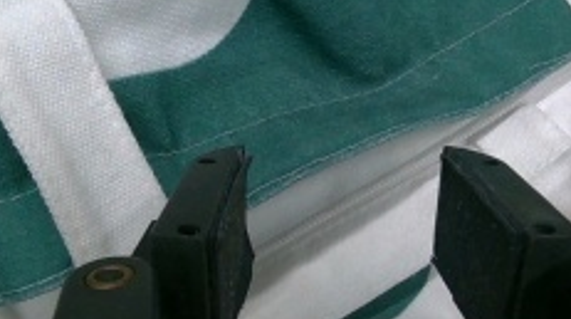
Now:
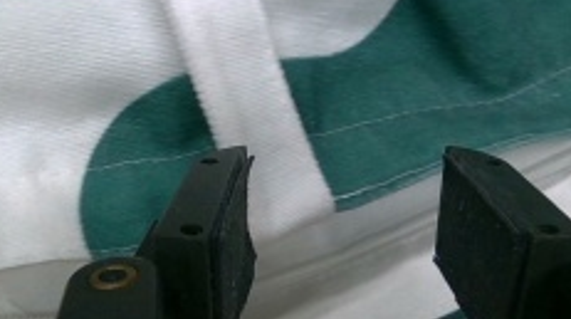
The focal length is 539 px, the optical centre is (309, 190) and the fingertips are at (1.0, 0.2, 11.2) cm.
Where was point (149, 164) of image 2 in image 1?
out of view
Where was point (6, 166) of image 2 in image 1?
out of view
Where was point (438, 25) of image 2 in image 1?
[298, 20]
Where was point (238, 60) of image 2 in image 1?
[56, 89]
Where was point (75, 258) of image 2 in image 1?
out of view
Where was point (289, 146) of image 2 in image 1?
[129, 173]
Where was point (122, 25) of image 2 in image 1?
out of view
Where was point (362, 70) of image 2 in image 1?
[220, 77]
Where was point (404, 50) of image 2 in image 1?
[266, 50]
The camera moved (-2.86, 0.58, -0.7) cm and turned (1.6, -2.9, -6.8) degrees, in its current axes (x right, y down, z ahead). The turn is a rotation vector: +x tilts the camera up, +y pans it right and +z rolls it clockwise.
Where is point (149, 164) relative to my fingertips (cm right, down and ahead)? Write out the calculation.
Same point in image 1: out of view, so can't triangulate
Estimated depth ≈ 12.5 cm
Right of the camera = (x − centre x) × depth / focal length = (149 − 309) × 12.5 / 539 = -3.7 cm
Down from the camera = (y − centre y) × depth / focal length = (164 − 190) × 12.5 / 539 = -0.6 cm
Offset = (right, down, depth) − fingertips = (-3.7, -0.6, 12.5) − (1.0, 0.2, 11.2) = (-4.7, -0.8, 1.3) cm
Between the fingers? no
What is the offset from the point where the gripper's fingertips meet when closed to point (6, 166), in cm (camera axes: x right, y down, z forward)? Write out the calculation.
Same point in image 1: out of view, so can't triangulate
Estimated depth ≈ 11.8 cm
Right of the camera = (x − centre x) × depth / focal length = (6 − 309) × 11.8 / 539 = -6.6 cm
Down from the camera = (y − centre y) × depth / focal length = (166 − 190) × 11.8 / 539 = -0.5 cm
Offset = (right, down, depth) − fingertips = (-6.6, -0.5, 11.8) − (1.0, 0.2, 11.2) = (-7.6, -0.7, 0.6) cm
Between the fingers? no
